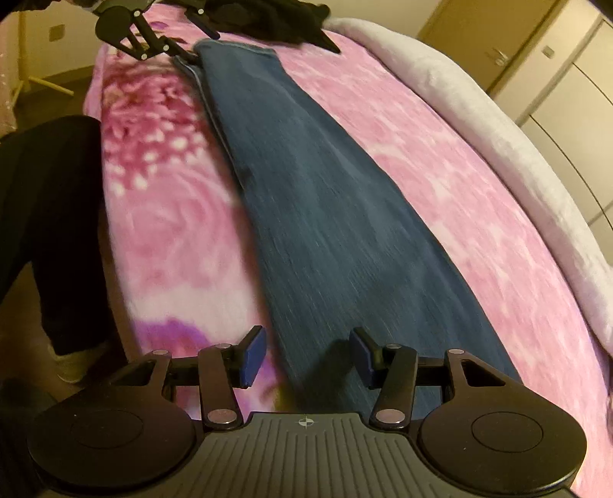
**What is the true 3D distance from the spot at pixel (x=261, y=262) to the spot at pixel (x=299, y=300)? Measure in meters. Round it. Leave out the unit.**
0.03

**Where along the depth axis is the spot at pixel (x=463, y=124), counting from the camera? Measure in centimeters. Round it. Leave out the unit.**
62

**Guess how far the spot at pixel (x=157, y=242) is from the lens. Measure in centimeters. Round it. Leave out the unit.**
16

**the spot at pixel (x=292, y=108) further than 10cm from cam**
Yes.

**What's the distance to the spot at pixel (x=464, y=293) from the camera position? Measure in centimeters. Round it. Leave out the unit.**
22

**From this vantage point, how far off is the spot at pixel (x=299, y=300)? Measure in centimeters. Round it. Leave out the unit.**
17

